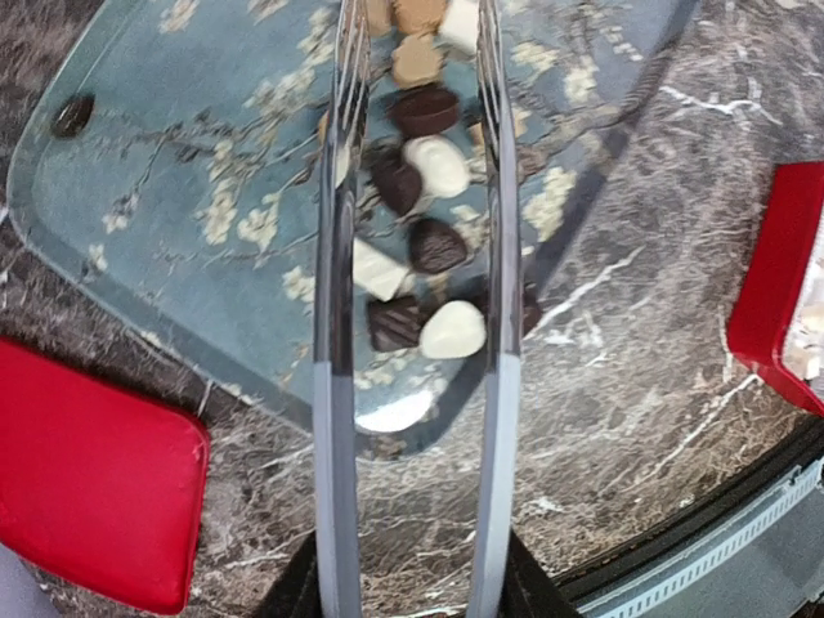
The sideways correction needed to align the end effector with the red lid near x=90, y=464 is 8.2 in to the left.
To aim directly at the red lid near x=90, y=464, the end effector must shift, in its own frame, down.
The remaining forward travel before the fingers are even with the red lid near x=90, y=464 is 4.1 in.
